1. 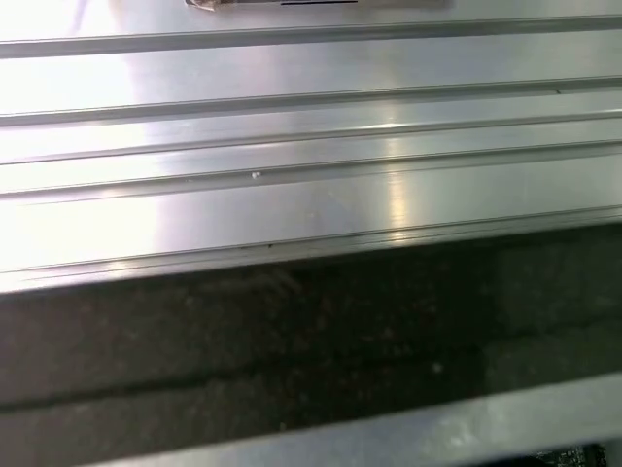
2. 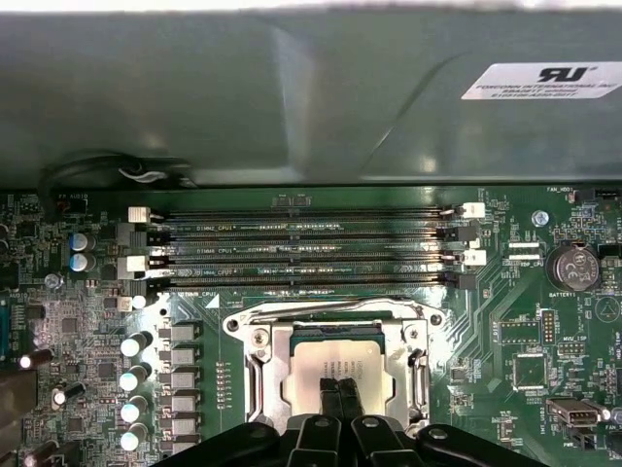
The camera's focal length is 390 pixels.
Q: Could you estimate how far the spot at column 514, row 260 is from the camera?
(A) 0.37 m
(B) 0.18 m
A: B
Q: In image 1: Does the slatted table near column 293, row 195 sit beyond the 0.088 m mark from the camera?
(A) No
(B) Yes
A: B
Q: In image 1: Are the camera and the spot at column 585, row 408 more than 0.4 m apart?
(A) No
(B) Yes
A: A
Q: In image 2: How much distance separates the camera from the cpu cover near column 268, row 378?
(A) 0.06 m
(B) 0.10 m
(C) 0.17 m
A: C
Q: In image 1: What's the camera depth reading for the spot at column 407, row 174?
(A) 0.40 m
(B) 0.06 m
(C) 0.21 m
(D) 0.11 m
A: C
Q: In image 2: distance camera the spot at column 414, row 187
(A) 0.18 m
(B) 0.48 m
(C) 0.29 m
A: A
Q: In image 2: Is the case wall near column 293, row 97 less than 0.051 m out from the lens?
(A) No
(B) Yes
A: A
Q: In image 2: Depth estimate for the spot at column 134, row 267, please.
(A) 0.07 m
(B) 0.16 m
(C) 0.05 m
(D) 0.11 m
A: B
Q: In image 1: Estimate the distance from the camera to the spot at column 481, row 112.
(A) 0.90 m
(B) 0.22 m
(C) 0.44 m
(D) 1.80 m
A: B
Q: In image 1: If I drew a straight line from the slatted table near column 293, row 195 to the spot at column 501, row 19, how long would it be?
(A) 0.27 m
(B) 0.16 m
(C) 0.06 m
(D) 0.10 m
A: B
